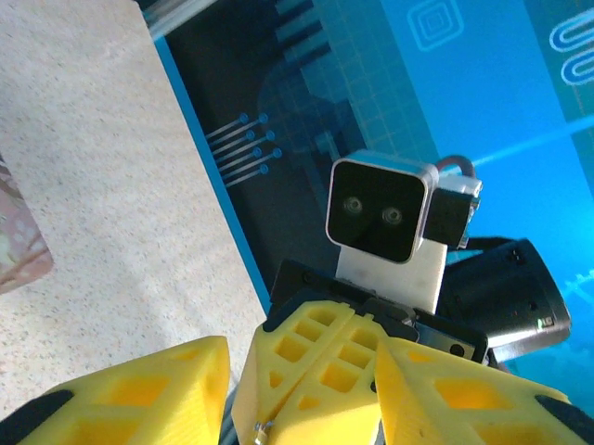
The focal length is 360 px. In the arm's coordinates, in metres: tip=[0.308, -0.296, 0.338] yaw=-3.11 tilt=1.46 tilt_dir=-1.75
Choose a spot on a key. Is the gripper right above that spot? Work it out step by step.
Key: pixel (263, 428)
Where the gripper would land: left of the picture
Offset right in the picture ≈ 0.011 m
Offset up in the picture ≈ -0.011 m
Picture right, in the arm's axes = (cos(yaw), sin(yaw)) = (cos(-3.11), sin(-3.11)) = (-1.000, -0.032)
Picture up, in the arm's axes = (-sin(yaw), cos(yaw)) = (0.032, -1.000)
Move = offset right · picture right + offset up · picture up = 0.011 · (-1.000, -0.032) + (-0.011) · (0.032, -1.000) = (-0.011, 0.011) m
Goal = tip + move = (0.308, -0.296) + (-0.011, 0.011) = (0.297, -0.285) m
Length of the move = √((-0.011)² + 0.011²) = 0.016 m
Lined up (within 0.02 m)? 0.016 < 0.02, so yes
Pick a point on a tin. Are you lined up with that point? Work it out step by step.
Tin: pixel (19, 246)
Where the gripper would land: left of the picture
Offset right in the picture ≈ -0.013 m, ignoring height (the point only appears right of the landing spot because of the viewpoint)
Offset up in the picture ≈ 0.141 m
Picture right, in the arm's axes = (cos(yaw), sin(yaw)) = (cos(-3.11), sin(-3.11)) = (-1.000, -0.032)
Picture up, in the arm's axes = (-sin(yaw), cos(yaw)) = (0.032, -1.000)
Move = offset right · picture right + offset up · picture up = -0.013 · (-1.000, -0.032) + 0.141 · (0.032, -1.000) = (0.018, -0.141) m
Goal = tip + move = (0.308, -0.296) + (0.018, -0.141) = (0.326, -0.437) m
Length of the move = √(0.018² + (-0.141)²) = 0.142 m
Lined up (within 0.02 m)? 0.142 ≥ 0.02, so no
